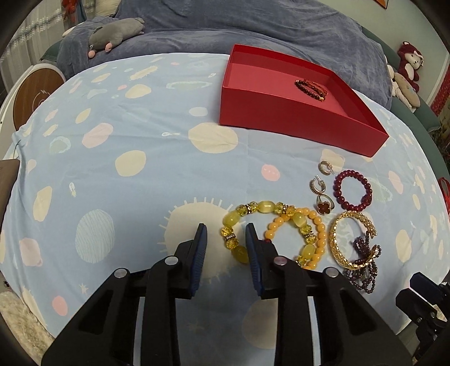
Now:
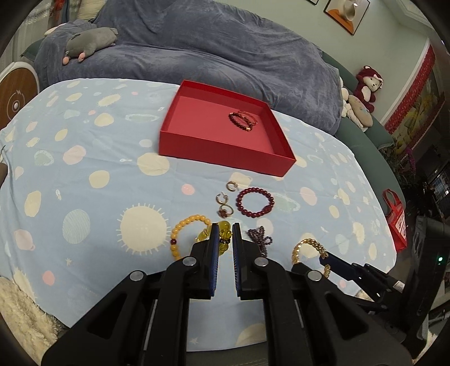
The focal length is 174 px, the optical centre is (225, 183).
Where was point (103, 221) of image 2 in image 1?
[135, 229]
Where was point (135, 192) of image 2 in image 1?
[187, 180]
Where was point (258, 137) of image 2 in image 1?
[335, 108]
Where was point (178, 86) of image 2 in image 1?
[227, 55]
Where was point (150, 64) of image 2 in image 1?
[186, 43]
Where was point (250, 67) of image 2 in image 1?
[294, 43]
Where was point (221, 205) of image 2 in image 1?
[318, 196]
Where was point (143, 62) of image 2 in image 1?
[179, 43]
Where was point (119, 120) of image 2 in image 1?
[159, 90]
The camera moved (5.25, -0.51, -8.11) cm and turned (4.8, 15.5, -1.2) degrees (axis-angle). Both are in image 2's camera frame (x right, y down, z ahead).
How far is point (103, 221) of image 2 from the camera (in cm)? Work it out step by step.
Match in image 1: (135, 229)
Lens distortion: too large to triangulate
Depth by eye ≈ 17.5 cm
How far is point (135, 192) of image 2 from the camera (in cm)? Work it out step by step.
Match in image 1: (187, 180)
Lens distortion: too large to triangulate
Depth by eye ≈ 21.6 cm
